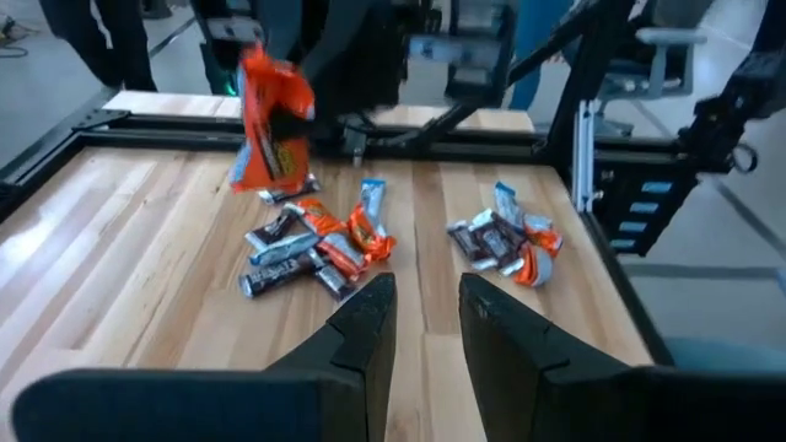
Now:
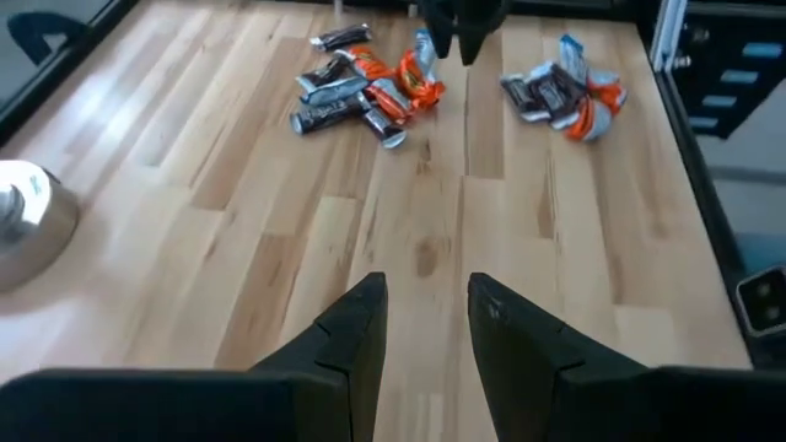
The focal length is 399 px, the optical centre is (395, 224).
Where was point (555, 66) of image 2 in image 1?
[495, 214]
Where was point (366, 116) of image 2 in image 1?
[319, 273]
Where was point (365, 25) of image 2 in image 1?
[312, 176]
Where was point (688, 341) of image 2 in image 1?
out of view
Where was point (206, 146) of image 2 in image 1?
[143, 318]
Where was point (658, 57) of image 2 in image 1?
[580, 199]
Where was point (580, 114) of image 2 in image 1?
[524, 261]
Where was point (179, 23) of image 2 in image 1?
[120, 176]
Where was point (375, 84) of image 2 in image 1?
[326, 239]
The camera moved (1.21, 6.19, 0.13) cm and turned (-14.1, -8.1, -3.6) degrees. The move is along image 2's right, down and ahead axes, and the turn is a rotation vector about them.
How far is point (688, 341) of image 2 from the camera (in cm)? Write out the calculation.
In image 1: out of view, so can't triangulate
Depth by eye ≈ 30.7 cm
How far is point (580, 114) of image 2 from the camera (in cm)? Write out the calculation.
In image 1: (524, 261)
Lens distortion: small
Without the rotation = (524, 261) rotated by (14.1, 8.1, 3.6) degrees = (591, 172)
Shift in y = 172 - 114 = 58 px
Pixels from centre = 172 - 224 = -52 px
Depth = (focal length × move down - pixels from centre × move ahead) / shift = (399 × 6.19 - (-52) × 0.13) / 58 = (2469.81 - (-6.76)) / 58 = 2476.57 / 58 = 42.7 cm
